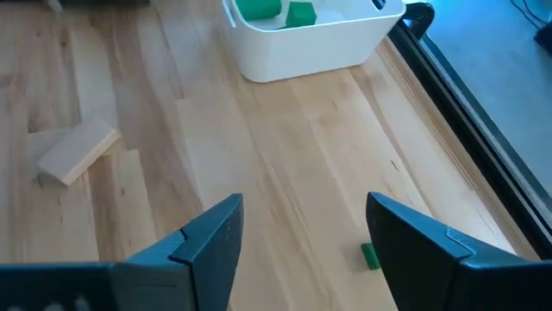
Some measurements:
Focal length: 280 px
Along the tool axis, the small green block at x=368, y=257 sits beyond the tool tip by 5 inches.
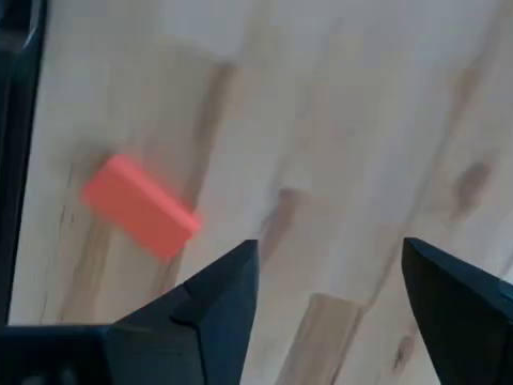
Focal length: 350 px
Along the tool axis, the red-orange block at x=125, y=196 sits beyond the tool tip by 3 inches.
